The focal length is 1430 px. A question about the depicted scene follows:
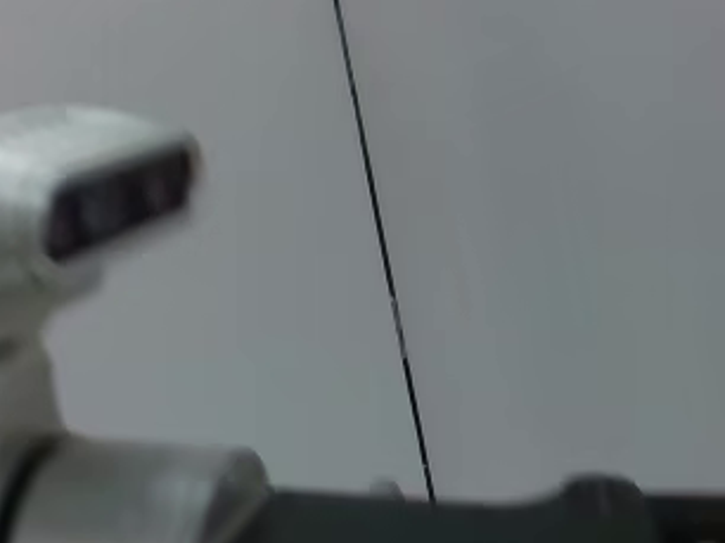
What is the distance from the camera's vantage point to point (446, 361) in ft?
3.175

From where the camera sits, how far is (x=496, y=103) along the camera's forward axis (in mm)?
844

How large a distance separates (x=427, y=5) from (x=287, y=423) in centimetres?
29.9

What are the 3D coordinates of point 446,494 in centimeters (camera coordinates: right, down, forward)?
(5.9, 15.8, 101.1)

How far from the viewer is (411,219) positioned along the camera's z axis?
972 millimetres

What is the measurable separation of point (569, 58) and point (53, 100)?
1.121 feet

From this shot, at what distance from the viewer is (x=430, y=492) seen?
1032 mm

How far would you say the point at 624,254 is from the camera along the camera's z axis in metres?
0.761

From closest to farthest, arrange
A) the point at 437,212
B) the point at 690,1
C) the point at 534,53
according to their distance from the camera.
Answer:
1. the point at 690,1
2. the point at 534,53
3. the point at 437,212

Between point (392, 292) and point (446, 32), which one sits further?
point (392, 292)

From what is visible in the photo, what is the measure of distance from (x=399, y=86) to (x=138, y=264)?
205mm

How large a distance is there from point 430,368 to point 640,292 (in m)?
0.265

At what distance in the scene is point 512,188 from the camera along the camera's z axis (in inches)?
33.37

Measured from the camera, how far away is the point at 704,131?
2.238 feet

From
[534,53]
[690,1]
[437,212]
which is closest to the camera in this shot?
[690,1]

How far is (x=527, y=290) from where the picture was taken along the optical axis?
858 millimetres

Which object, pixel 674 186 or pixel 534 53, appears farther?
pixel 534 53

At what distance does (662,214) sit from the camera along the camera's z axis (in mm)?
726

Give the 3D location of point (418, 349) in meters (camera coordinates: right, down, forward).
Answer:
(0.039, 0.055, 1.002)

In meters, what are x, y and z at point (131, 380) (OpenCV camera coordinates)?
(-0.149, 0.071, 0.944)

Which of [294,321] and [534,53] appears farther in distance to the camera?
[294,321]

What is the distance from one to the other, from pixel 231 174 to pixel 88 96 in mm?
105

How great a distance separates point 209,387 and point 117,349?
0.067 meters
